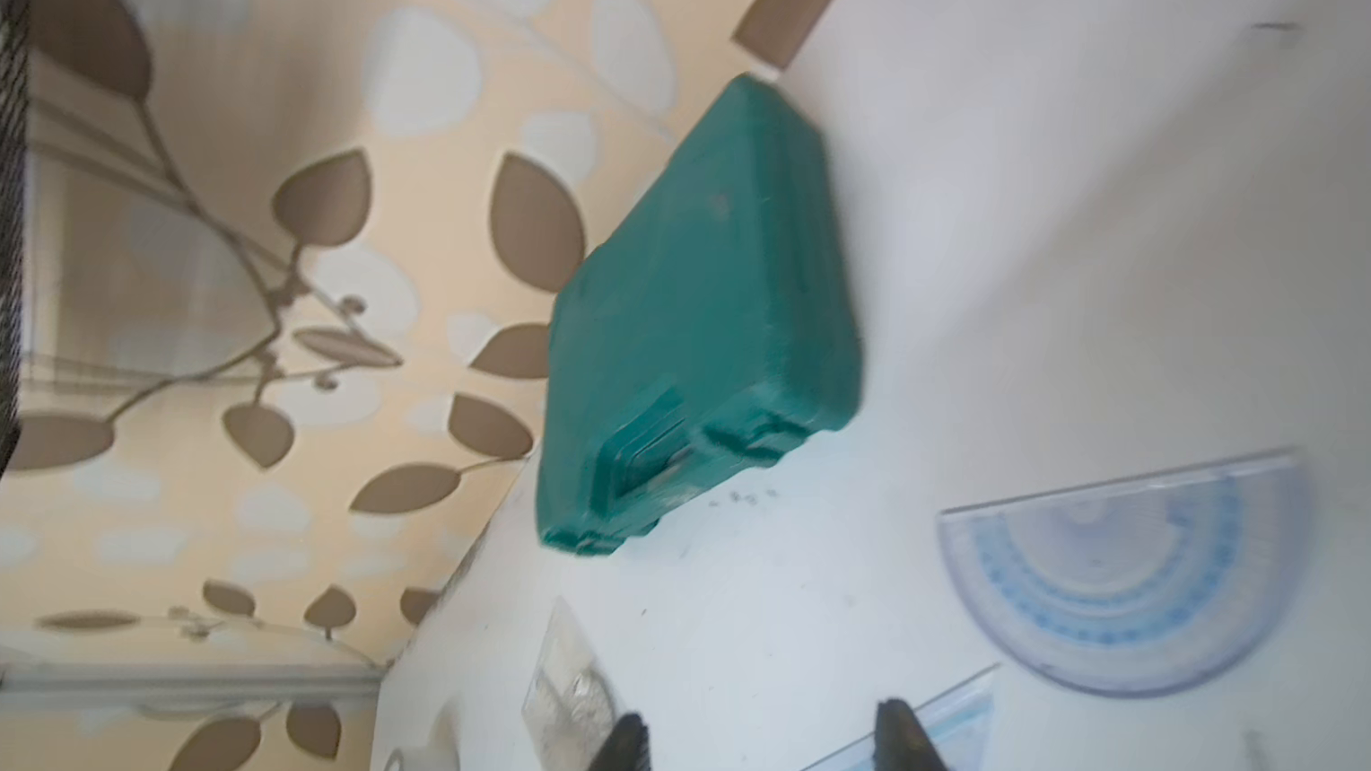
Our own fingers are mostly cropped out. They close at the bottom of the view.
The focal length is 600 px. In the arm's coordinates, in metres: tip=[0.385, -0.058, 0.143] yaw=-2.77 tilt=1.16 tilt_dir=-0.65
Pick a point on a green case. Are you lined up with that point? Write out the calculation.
Green case: at (701, 331)
Where the gripper would land if it went straight down: (1110, 730)
Gap right in the image ~ -0.127 m
Gap up in the image ~ 0.158 m
Image right, in the arm's axes = (cos(yaw), sin(yaw)) = (cos(-2.77), sin(-2.77)) = (-0.932, -0.363)
Image up, in the arm's axes = (-sin(yaw), cos(yaw)) = (0.363, -0.932)
Move = gap right * image right + gap up * image up = -0.127 * (-0.932, -0.363) + 0.158 * (0.363, -0.932) = (0.176, -0.101) m
New position = tip + move = (0.385, -0.058) + (0.176, -0.101) = (0.561, -0.159) m
Length of the move = sqrt(0.176**2 + (-0.101)**2) = 0.203 m
Lined up (within 0.02 m)? 0.203 >= 0.02, so no
